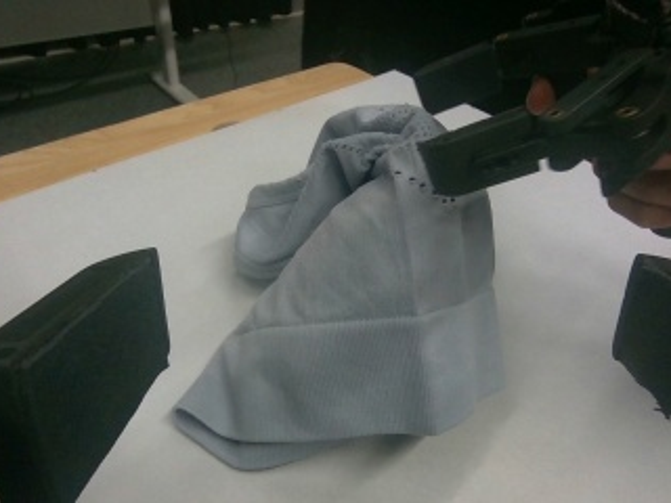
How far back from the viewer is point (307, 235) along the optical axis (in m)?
0.258

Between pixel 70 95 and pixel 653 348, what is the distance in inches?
80.34

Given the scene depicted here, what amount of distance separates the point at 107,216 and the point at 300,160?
0.565 feet

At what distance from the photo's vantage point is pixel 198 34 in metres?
2.276

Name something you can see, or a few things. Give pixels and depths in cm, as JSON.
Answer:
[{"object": "raised grey cloth", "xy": [376, 304], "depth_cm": 20.3}]

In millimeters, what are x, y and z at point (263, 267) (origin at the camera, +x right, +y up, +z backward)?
(-44, -10, -279)

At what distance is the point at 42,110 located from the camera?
163.3cm

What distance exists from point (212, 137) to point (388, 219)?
29.8cm

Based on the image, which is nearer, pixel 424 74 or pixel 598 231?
pixel 424 74

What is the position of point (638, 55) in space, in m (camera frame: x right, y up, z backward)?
(0.104, 0.067, -0.153)

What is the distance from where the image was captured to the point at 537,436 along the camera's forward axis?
25.2cm

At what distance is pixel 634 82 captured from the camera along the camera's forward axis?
0.485ft

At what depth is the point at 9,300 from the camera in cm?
28.4

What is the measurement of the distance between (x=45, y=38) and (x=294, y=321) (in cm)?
172.1

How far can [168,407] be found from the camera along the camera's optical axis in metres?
0.245

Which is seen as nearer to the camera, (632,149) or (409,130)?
(632,149)

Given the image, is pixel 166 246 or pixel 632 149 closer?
pixel 632 149

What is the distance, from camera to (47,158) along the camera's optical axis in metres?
0.426
